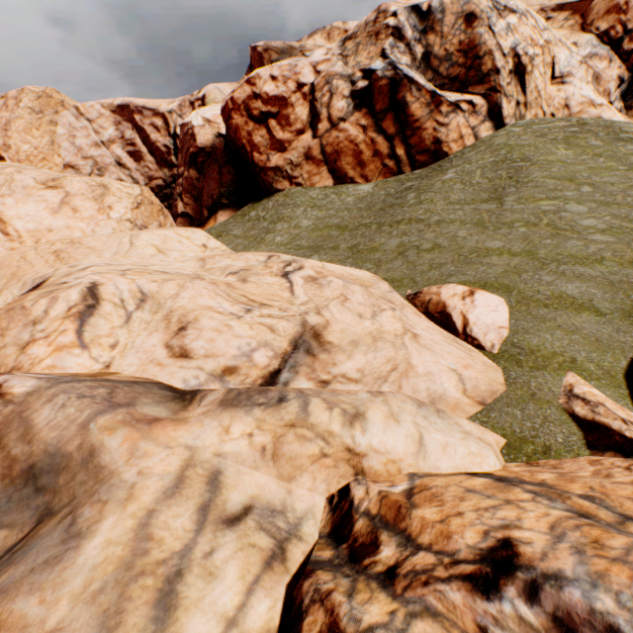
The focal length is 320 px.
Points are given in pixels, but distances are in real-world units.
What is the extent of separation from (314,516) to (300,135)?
32666 mm

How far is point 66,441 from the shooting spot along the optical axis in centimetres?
479

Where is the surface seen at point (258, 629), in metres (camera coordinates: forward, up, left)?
(3.30, -3.26, 0.60)

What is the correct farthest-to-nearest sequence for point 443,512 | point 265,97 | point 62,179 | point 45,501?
point 265,97, point 62,179, point 45,501, point 443,512

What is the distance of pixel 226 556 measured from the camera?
384 cm

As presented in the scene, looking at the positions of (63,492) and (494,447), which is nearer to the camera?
(63,492)

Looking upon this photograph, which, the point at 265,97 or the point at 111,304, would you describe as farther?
the point at 265,97

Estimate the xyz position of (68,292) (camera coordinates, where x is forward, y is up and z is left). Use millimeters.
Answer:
(8242, 631, 6452)

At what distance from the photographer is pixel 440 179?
23.5m

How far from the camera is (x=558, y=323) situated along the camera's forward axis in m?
9.16

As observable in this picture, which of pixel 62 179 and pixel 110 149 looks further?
pixel 110 149

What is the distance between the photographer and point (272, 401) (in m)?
5.84

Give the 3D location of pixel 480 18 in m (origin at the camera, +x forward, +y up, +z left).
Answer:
(26.91, 25.35, -13.92)

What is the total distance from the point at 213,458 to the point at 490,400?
627 centimetres

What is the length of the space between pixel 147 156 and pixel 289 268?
49.7 meters

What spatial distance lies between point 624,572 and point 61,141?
70.2 metres

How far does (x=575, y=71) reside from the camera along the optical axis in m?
34.6

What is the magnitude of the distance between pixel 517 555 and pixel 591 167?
2464 centimetres

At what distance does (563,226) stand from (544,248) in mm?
2503

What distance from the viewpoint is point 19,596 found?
308cm

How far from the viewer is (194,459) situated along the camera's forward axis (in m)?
5.03

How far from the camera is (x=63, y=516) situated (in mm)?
3965

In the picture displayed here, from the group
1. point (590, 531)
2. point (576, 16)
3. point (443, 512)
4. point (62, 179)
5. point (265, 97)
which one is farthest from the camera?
point (576, 16)
